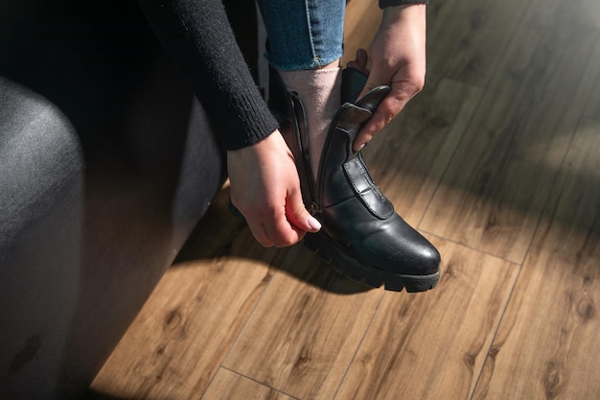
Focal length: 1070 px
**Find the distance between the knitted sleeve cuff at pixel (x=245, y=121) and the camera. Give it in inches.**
43.2 in

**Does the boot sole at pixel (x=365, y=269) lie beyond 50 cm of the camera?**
Yes

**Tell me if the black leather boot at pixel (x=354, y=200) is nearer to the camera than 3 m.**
Yes

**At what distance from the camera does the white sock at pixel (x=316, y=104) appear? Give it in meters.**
1.201 m

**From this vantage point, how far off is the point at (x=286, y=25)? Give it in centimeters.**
115.3 cm

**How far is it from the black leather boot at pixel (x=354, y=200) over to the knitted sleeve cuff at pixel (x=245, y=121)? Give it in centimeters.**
19.8 cm

